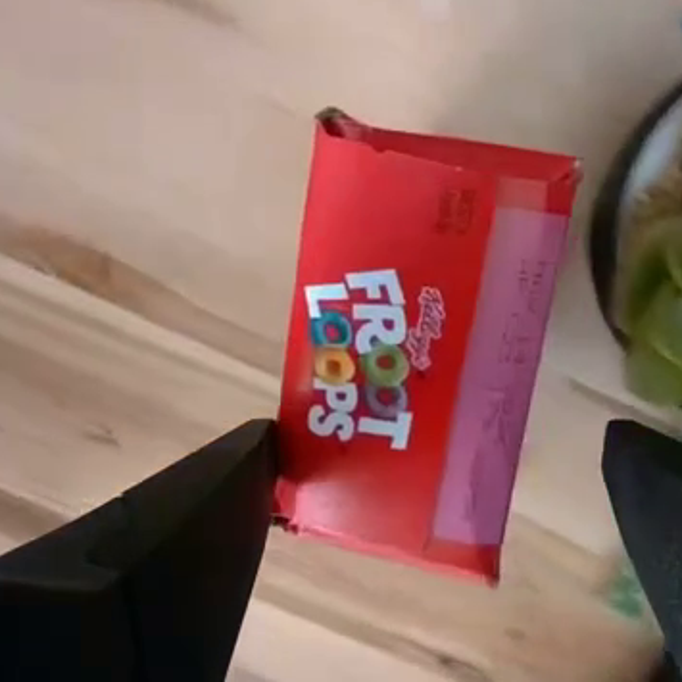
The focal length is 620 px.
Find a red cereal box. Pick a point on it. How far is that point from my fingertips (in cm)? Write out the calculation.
Where the fingertips would meet: at (450, 450), depth ~ 11.0 cm
Red cereal box: at (437, 210), depth ~ 9.8 cm
Forward = object depth - fingertip depth = 9.8 - 11.0 = -1.2 cm
Right of the fingertips ~ -0.3 cm
Down from the fingertips ~ -4.0 cm
Straight-line distance = sqrt(forward**2 + right**2 + down**2) = sqrt((-1.2)**2 + (-0.3)**2 + (-4.0)**2) = 4.2 cm
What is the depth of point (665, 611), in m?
0.088
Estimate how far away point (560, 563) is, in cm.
23.8
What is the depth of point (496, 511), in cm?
10.4
